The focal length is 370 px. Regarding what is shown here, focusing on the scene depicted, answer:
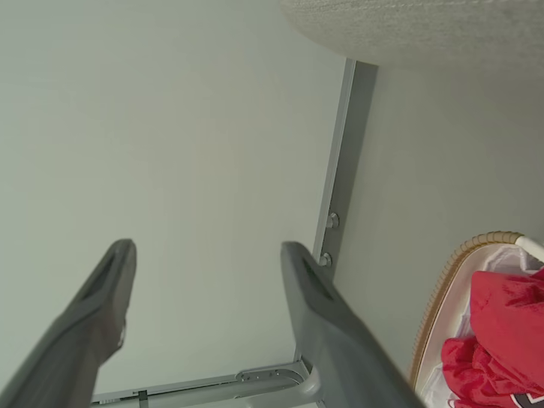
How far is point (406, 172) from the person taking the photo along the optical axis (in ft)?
2.260

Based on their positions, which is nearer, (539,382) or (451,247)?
(539,382)

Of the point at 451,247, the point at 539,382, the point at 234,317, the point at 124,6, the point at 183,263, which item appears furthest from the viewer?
the point at 234,317

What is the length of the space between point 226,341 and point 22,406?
2.889ft

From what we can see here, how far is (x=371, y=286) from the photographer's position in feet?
2.612

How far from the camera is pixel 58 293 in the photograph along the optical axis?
665 mm

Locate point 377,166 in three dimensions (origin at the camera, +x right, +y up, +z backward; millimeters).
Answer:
(196, 69, -760)

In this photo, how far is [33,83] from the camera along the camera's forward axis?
0.521 meters

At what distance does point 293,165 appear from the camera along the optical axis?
0.747 meters

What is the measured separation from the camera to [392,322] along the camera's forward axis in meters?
0.741

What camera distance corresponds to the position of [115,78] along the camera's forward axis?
1.861 ft

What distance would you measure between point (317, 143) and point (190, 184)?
0.843ft

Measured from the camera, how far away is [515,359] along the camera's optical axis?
0.358 meters

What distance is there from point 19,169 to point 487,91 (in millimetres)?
706

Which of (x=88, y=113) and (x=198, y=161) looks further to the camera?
(x=198, y=161)

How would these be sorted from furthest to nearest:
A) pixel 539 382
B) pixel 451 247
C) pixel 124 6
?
1. pixel 451 247
2. pixel 124 6
3. pixel 539 382

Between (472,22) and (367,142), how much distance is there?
61.5cm

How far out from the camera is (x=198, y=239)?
73.9 cm

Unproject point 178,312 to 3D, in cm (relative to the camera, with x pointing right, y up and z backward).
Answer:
(-20.6, -24.4, -79.3)

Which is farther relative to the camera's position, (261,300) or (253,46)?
(261,300)

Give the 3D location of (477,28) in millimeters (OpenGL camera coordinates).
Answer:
(89, 77, -182)

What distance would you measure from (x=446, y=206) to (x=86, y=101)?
58.9 cm

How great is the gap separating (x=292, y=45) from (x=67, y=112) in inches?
15.48
